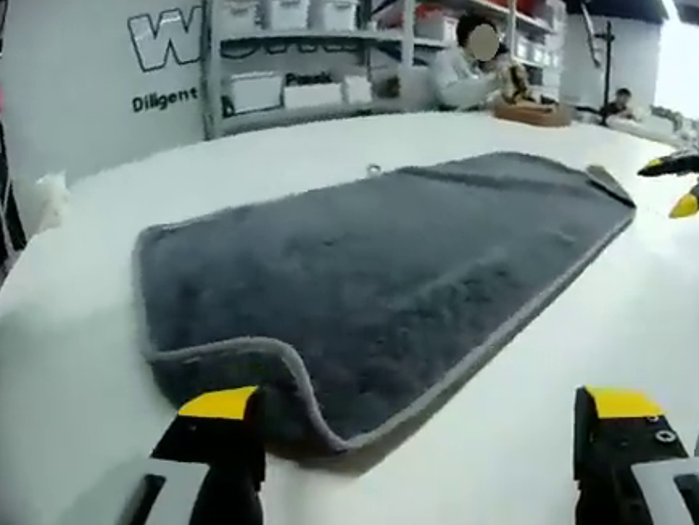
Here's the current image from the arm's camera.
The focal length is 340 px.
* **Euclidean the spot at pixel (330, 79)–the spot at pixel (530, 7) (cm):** 351
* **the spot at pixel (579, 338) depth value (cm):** 19
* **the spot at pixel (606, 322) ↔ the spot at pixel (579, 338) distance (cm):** 4
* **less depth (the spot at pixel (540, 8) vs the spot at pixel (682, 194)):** spot at pixel (682, 194)
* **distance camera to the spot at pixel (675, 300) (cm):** 20
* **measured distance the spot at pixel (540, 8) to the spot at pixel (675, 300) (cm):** 534
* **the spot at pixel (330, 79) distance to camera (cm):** 274
